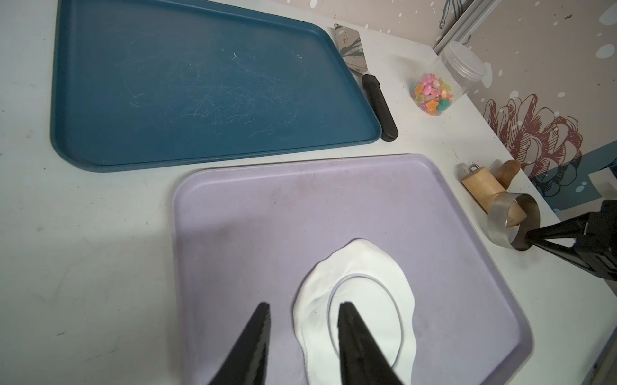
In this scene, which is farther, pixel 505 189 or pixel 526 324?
pixel 505 189

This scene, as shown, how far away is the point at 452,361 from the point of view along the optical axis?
0.737ft

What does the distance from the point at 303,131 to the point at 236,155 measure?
9.9 cm

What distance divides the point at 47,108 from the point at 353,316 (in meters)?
0.296

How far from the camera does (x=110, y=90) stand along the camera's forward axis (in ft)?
0.718

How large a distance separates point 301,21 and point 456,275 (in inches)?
18.26

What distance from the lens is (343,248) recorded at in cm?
23.5

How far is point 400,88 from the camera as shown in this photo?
462 millimetres

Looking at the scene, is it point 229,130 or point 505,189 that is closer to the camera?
point 229,130

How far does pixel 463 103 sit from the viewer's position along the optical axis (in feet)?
1.807

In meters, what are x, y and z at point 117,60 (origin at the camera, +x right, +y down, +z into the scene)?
(-0.205, -0.131, 0.237)

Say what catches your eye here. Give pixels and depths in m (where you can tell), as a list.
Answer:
- dumpling wrapper [374,313]: 0.214 m
- lilac tray [267,217]: 0.222 m
- metal ring cutter [500,217]
- wooden roller [481,189]: 0.347 m

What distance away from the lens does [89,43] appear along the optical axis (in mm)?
234

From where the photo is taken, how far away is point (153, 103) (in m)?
0.230

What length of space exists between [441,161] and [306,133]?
10.48 inches

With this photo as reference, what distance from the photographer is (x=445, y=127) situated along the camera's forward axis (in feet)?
1.505

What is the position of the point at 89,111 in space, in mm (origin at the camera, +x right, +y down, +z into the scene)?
(-202, -68, 203)

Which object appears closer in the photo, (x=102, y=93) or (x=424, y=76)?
(x=102, y=93)
